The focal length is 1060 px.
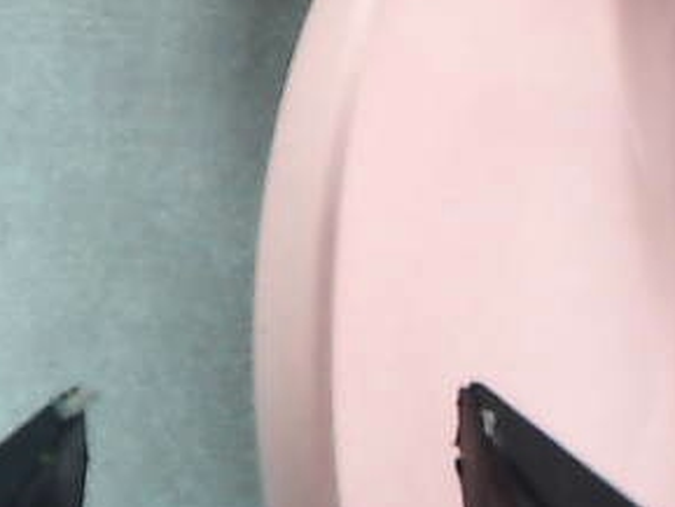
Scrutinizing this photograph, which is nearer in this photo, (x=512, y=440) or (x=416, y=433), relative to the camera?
(x=512, y=440)

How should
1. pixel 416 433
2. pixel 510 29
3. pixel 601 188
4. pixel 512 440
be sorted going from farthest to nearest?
1. pixel 601 188
2. pixel 510 29
3. pixel 416 433
4. pixel 512 440

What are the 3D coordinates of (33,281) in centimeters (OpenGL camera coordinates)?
(-8.3, -0.8, -28.8)

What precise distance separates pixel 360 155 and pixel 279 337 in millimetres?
51

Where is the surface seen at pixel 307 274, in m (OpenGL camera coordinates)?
(-0.004, -0.002, -0.124)

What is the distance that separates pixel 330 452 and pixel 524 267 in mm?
103

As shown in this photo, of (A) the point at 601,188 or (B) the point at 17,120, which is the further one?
(B) the point at 17,120

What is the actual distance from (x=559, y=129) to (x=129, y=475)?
0.146m

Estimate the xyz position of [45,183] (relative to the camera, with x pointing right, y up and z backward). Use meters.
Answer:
(-0.081, 0.019, -0.288)

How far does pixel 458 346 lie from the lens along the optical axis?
0.198 meters

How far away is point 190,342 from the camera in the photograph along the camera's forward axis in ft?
0.937

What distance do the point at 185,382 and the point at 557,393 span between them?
0.104 metres

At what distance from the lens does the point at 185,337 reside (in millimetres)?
286

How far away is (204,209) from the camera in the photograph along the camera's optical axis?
11.23 inches

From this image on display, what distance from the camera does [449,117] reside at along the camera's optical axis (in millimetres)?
195

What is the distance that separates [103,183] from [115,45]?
1.51 inches

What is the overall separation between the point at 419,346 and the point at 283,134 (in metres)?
0.066

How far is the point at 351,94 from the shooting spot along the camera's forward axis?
0.409 feet

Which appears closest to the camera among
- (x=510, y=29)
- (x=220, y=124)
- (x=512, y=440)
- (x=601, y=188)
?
(x=512, y=440)

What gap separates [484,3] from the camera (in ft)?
0.649

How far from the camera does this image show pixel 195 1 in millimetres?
285

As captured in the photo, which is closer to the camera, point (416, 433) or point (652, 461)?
point (416, 433)

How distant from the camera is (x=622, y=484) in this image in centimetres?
24.3
